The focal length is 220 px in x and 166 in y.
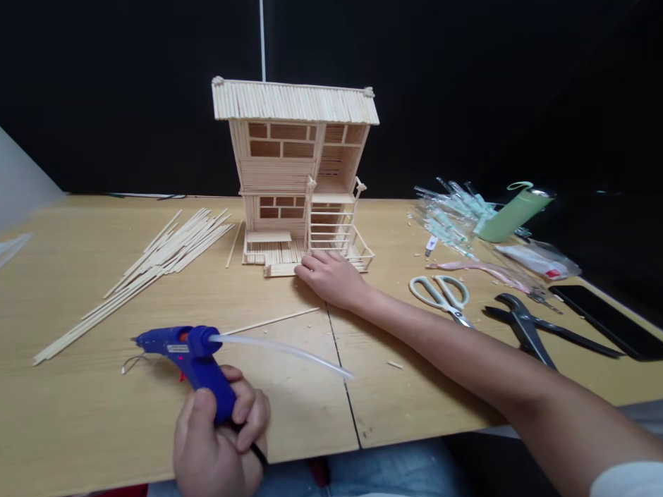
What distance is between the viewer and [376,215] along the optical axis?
624 millimetres

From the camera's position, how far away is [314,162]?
341mm

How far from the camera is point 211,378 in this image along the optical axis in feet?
0.627

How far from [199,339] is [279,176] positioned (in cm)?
30.8

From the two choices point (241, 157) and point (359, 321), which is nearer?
point (241, 157)

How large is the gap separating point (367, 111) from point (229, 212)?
41.4cm

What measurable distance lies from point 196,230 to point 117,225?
7.55 inches

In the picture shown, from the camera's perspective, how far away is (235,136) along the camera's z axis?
0.939 feet

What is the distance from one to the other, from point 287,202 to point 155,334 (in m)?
0.316

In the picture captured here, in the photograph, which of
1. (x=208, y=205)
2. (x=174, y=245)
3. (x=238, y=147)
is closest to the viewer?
(x=238, y=147)

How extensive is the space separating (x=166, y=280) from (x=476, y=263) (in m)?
0.618

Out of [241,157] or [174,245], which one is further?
[174,245]

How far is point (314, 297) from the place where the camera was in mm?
371

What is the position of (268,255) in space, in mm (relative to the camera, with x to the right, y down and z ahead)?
(-129, 20, 439)

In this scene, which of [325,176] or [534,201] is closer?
[325,176]

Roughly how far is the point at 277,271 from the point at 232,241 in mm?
148

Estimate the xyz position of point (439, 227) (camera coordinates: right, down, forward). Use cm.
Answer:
(27.8, -7.0, 60.8)

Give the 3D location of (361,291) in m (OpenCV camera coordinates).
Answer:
(0.040, 0.080, 0.315)

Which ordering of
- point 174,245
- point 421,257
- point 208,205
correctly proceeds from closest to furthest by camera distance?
point 174,245, point 421,257, point 208,205

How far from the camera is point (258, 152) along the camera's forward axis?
39.4 centimetres

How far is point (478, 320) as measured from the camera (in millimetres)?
387

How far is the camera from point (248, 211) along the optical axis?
403 millimetres

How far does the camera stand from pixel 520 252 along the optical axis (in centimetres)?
54.5
